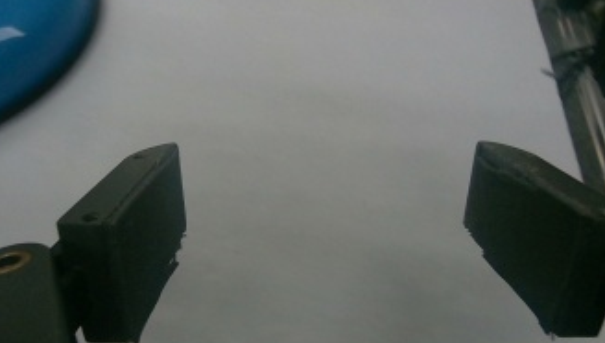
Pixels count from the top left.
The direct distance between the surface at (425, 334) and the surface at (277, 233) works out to 5.4 centimeters.
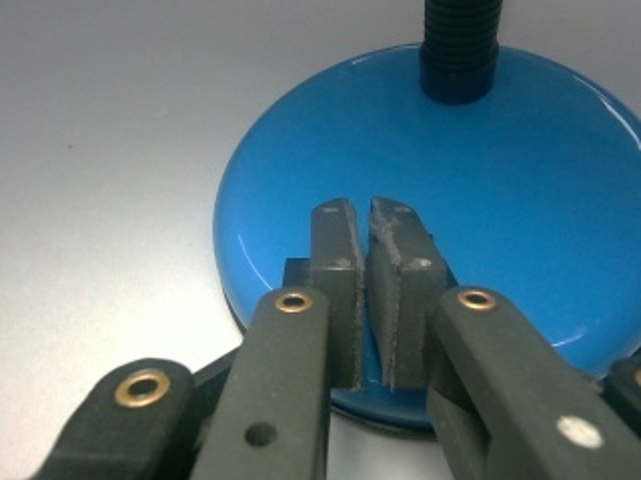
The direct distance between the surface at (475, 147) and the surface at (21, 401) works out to 15.8 centimeters.
